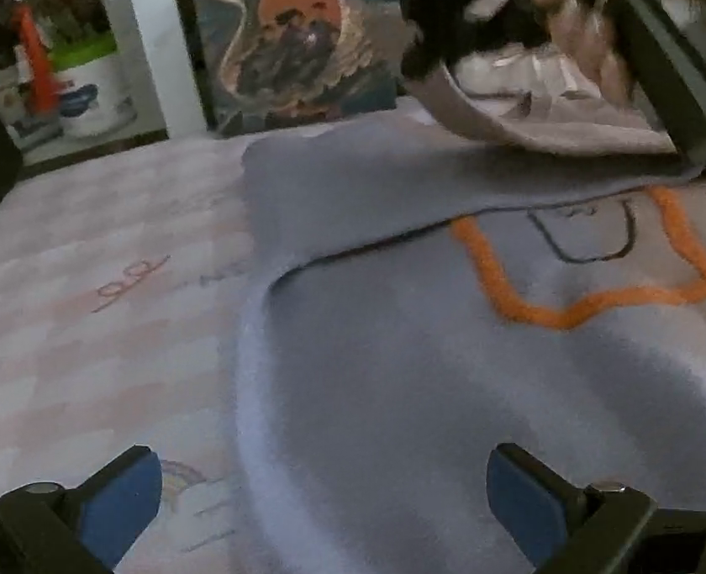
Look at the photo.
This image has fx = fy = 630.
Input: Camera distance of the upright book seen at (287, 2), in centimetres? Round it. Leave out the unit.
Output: 50
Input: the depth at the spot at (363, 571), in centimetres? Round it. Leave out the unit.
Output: 20
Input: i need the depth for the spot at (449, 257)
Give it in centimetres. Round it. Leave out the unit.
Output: 32
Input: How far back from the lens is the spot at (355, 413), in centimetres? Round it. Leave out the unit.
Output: 26
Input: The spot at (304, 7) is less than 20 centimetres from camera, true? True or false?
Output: false
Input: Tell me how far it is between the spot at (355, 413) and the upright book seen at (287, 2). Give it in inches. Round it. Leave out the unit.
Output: 15
